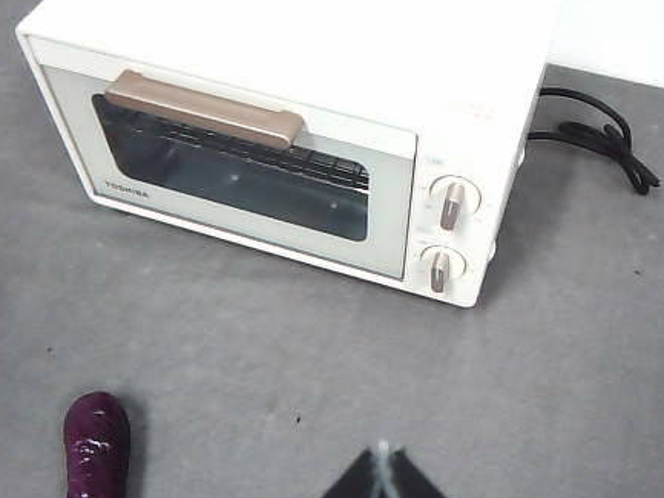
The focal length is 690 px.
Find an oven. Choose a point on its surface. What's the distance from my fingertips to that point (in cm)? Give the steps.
Where the fingertips would meet: at (387, 465), depth ≈ 13.4 cm
Oven: at (301, 120), depth ≈ 47.1 cm
Ahead = object depth - fingertip depth = 47.1 - 13.4 = 33.7 cm
Right of the fingertips ≈ -5.9 cm
Down from the fingertips ≈ -17.0 cm
Distance = sqrt(ahead^2 + right^2 + down^2) = sqrt(33.7^2 + (-5.9)^2 + (-17.0)^2) = 38.2 cm
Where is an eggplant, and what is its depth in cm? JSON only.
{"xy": [94, 492], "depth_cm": 47.9}
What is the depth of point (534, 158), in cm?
73.8
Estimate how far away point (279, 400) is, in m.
0.564
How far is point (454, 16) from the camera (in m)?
0.519
